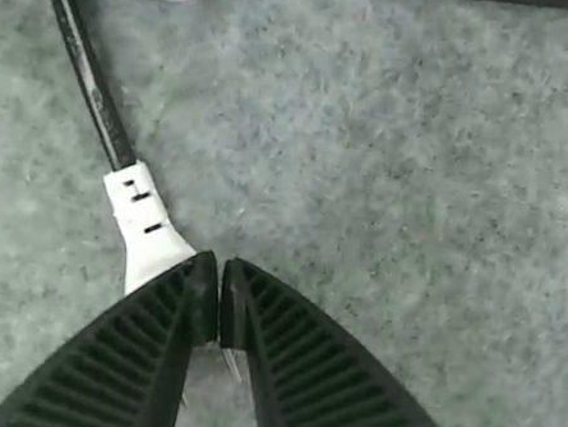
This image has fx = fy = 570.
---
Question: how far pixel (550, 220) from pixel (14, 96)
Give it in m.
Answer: 0.135 m

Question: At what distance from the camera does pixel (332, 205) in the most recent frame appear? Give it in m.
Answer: 0.140 m

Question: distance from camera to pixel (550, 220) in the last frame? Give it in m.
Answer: 0.157 m

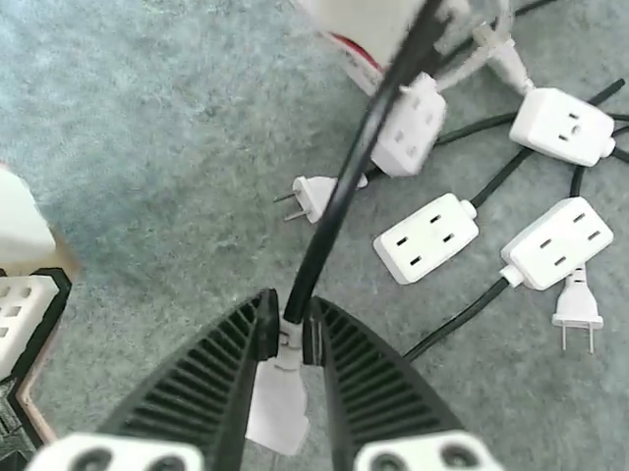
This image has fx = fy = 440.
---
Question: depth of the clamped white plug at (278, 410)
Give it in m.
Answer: 0.136 m

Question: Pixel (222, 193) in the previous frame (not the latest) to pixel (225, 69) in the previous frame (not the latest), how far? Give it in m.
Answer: 0.028 m

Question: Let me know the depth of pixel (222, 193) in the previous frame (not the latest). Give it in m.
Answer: 0.132 m

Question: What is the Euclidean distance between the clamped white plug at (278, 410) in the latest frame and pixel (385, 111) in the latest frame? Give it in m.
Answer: 0.096 m

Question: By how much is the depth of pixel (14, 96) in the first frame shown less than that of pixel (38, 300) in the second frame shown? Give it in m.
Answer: 0.094 m

